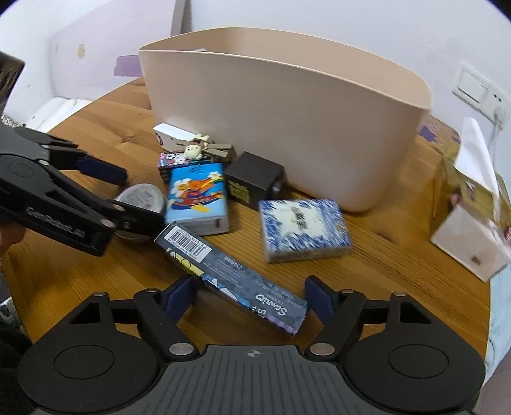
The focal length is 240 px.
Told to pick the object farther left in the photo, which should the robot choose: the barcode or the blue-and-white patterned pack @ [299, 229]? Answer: the barcode
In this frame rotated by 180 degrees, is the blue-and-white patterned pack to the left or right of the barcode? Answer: left
